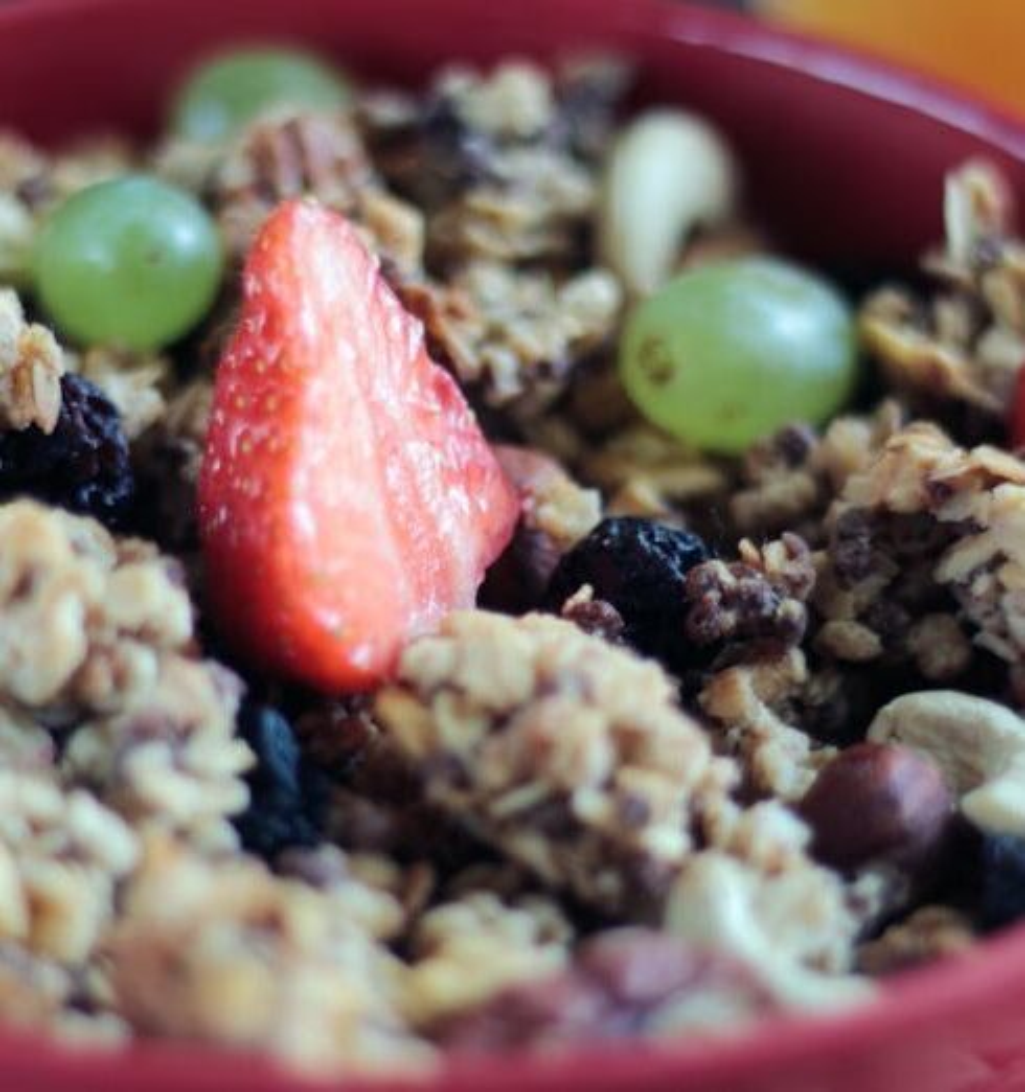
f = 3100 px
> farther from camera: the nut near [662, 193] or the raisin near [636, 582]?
Probably the nut.
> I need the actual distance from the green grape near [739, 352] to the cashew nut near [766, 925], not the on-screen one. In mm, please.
roughly 66 millimeters
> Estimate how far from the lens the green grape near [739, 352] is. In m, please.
That's 0.265 meters.
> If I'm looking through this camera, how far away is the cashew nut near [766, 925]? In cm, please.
21.6 centimeters from the camera.
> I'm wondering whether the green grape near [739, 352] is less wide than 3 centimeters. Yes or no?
Yes
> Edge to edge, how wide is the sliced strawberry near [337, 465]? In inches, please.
Probably around 0.9 inches.
